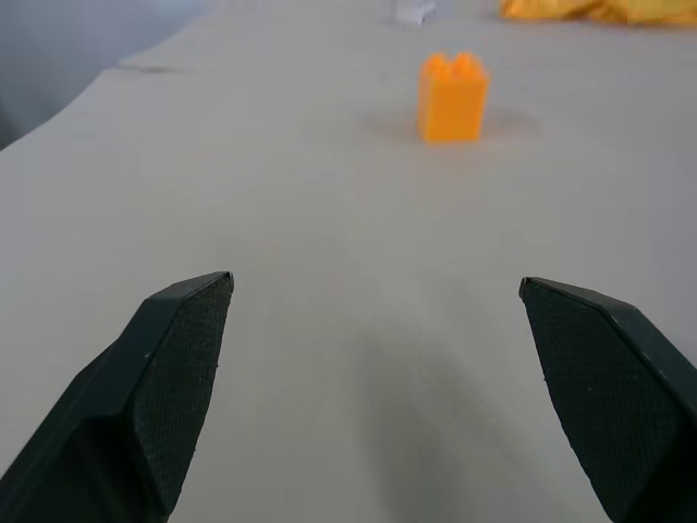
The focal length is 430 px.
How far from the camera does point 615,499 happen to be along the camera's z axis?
67mm

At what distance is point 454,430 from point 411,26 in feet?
1.667

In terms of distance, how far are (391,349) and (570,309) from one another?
0.066 m

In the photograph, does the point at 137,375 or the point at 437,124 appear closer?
the point at 137,375

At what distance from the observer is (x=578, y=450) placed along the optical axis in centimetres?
7.7

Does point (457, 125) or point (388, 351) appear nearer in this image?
point (388, 351)

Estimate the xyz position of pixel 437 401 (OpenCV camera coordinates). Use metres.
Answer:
(0.026, 0.040, 0.124)

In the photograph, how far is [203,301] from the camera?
85 mm

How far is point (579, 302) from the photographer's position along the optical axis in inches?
3.18

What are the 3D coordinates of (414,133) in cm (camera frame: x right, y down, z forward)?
(4.2, -8.2, 27.1)

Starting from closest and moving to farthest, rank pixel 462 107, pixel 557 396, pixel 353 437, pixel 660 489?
pixel 660 489
pixel 557 396
pixel 353 437
pixel 462 107

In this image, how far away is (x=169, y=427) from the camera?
0.220 feet

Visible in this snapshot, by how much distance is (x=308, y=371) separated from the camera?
5.24 inches

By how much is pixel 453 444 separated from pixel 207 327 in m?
0.072

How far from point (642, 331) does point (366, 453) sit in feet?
0.243

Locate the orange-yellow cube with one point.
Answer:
(454, 98)

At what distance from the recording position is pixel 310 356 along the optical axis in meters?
0.138

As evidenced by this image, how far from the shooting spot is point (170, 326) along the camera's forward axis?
0.228 ft
